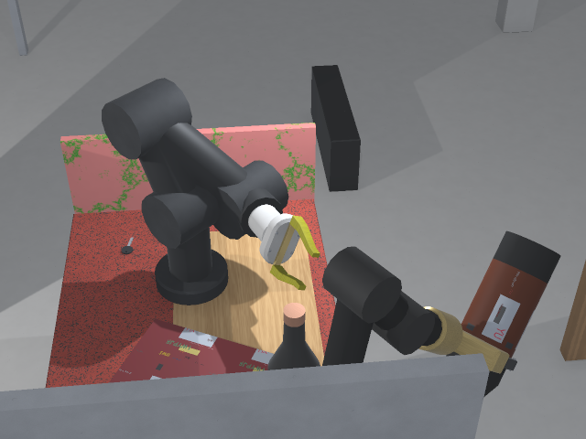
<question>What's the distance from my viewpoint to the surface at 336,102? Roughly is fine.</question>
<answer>335 centimetres</answer>
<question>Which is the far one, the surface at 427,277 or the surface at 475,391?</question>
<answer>the surface at 427,277</answer>
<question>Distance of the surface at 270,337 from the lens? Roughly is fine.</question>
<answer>151 centimetres</answer>
